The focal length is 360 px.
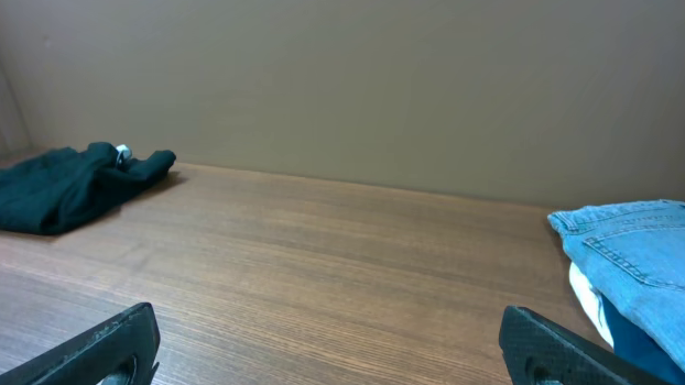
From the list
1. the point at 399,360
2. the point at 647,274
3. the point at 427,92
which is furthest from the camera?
the point at 427,92

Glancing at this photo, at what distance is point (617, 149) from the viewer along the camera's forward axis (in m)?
0.516

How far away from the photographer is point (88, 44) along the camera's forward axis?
706 mm

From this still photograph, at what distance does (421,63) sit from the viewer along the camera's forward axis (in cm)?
54.2

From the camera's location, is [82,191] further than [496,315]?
Yes

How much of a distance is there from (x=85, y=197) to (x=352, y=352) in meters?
0.459

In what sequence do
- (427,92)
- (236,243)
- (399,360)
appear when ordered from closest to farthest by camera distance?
1. (399,360)
2. (236,243)
3. (427,92)

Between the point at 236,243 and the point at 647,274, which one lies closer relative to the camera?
the point at 647,274

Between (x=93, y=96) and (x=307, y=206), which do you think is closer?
(x=307, y=206)

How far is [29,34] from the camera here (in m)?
0.741

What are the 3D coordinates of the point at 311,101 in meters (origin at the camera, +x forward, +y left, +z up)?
(0.622, 0.055, 0.158)

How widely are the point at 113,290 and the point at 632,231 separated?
1.997 ft

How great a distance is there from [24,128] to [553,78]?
1.150 metres

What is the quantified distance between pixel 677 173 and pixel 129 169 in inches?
33.78

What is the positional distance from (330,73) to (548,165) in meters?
0.374

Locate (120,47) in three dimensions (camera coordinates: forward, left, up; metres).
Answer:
(0.687, 0.435, 0.284)

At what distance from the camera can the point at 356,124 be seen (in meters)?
0.616

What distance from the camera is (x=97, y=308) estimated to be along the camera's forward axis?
0.365m

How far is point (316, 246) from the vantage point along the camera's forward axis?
18.58 inches

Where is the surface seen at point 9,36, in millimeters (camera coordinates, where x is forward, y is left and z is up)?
(760, 725, 339)

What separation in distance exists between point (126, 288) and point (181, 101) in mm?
430

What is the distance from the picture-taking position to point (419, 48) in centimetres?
53.4

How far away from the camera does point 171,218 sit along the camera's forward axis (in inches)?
21.29
